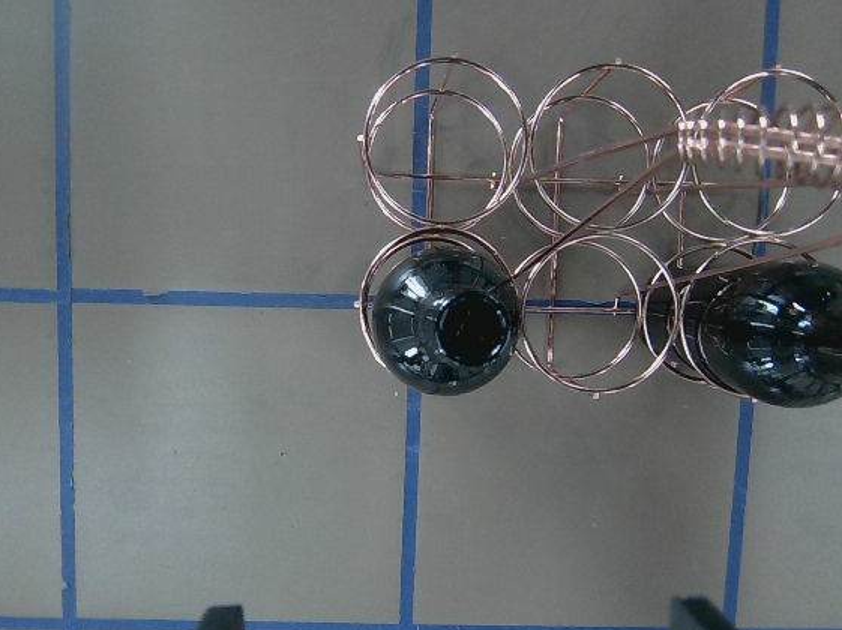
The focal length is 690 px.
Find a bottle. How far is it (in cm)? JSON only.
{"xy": [446, 315], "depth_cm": 23.0}
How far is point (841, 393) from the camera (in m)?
0.322
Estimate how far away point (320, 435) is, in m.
0.492
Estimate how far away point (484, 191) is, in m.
0.477
